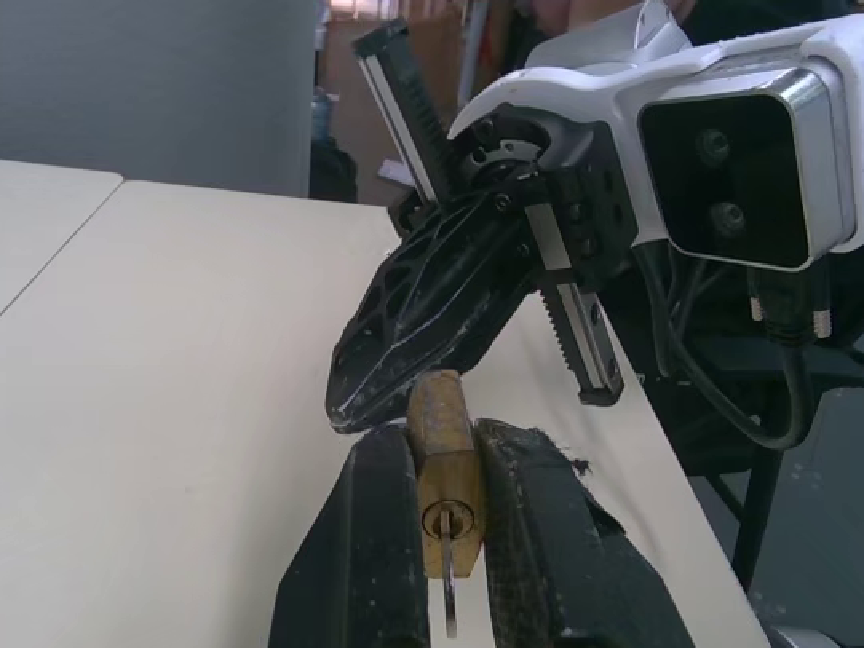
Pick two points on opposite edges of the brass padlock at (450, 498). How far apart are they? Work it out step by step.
Actual size ~ 3.4 cm
Opposite edges: (436, 373), (460, 576)
Size in pixels = sqrt((460 - 436)**2 + (576 - 373)**2) = 204 px
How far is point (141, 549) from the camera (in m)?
0.252
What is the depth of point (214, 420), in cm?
31.6
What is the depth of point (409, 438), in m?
0.098
